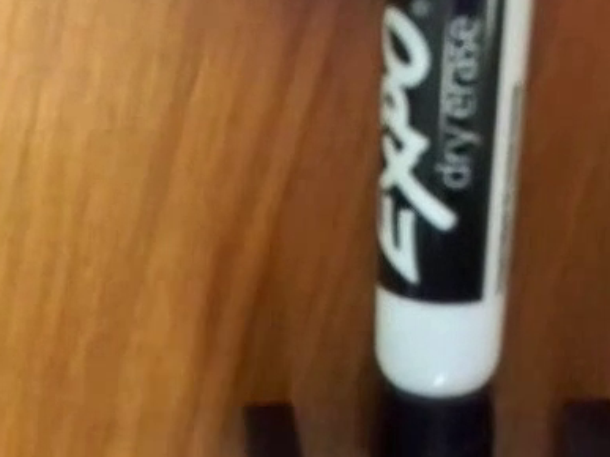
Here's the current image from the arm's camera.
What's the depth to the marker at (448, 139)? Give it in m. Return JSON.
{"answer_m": 0.138}
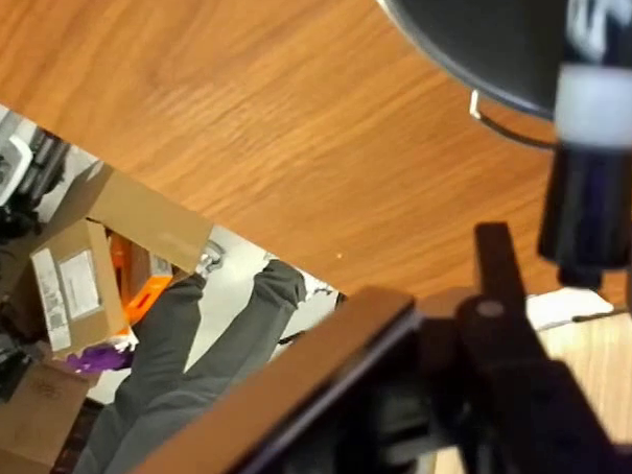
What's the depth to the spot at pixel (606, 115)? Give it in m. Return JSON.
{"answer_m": 0.135}
